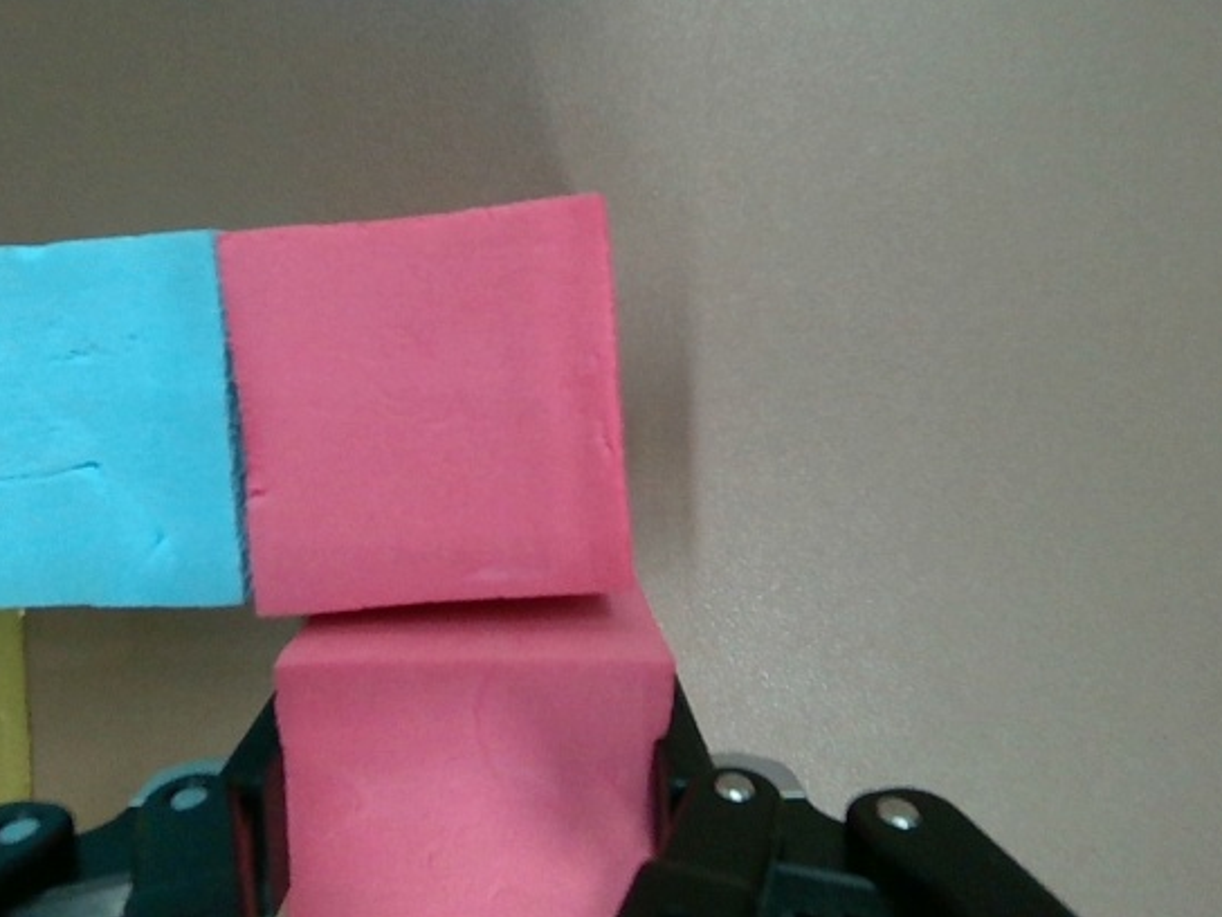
If someone accidentally deleted half the image and the light blue block at <43, 403> survived, which half went, right or left?
Right.
With the camera turning leftward, would whatever is at the centre of the current view leave the shot earlier or later than the pink block at <427, 374>?
Earlier.
Told to pick the object farther left in the photo, which should the robot choose: the light blue block at <43, 403> or the pink block at <427, 374>?
The light blue block.
